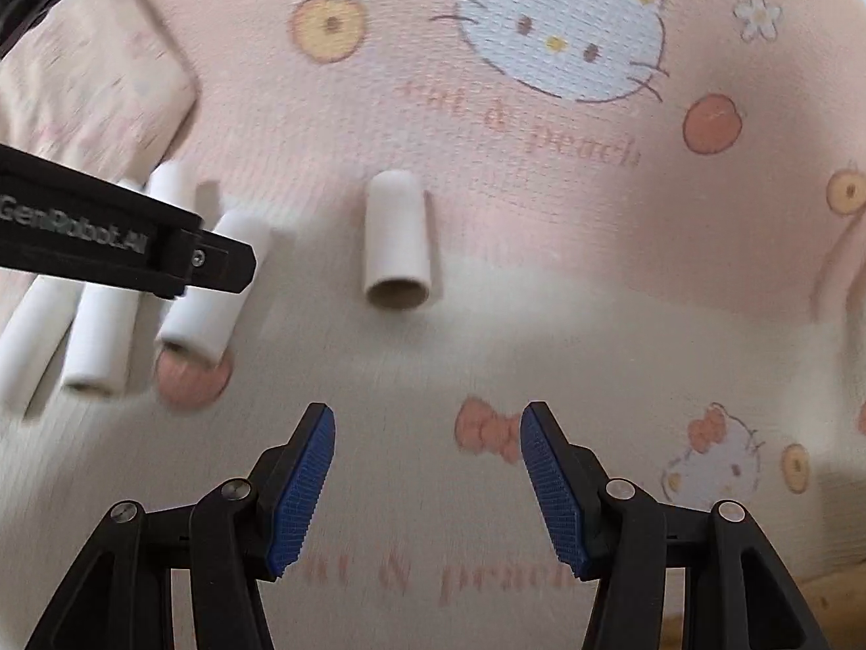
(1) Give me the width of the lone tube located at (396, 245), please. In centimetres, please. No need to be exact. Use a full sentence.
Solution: The lone tube located at (396, 245) has a width of 5 centimetres.
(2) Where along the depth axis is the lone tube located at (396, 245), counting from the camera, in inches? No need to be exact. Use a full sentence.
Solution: Seen from the camera, the lone tube located at (396, 245) lies at a depth of 12 inches.
